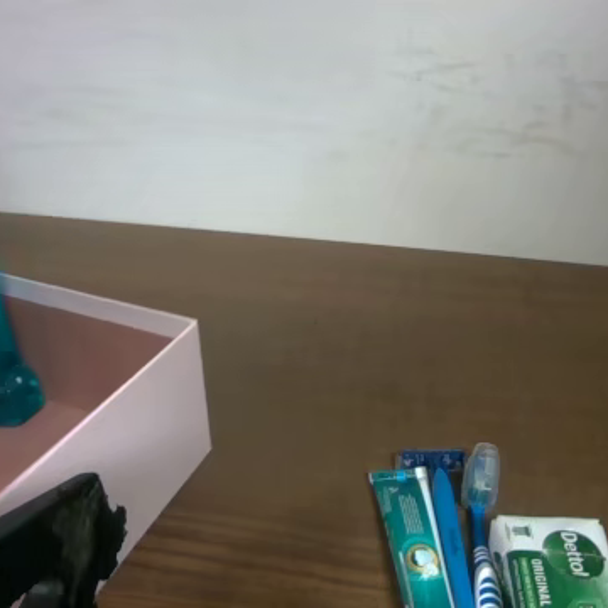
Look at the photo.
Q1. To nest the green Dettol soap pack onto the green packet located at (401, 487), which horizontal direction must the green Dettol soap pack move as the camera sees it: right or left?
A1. left

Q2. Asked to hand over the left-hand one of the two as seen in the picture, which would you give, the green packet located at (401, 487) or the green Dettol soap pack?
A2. the green packet

